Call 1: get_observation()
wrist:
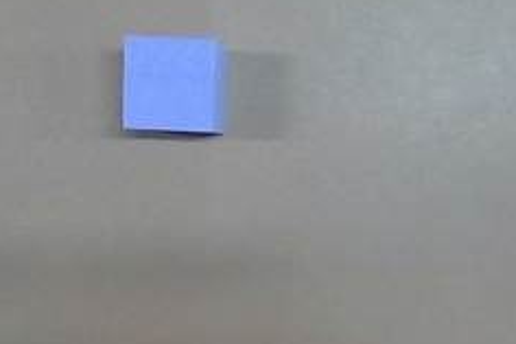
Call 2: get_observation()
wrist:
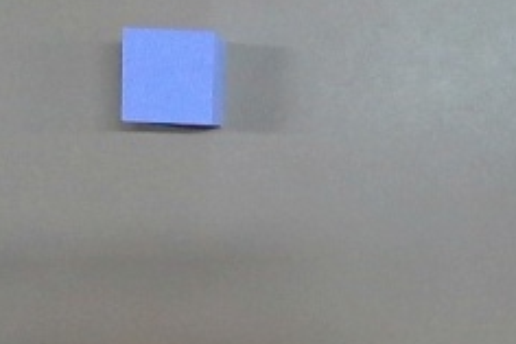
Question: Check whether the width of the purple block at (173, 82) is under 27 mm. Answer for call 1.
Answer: no

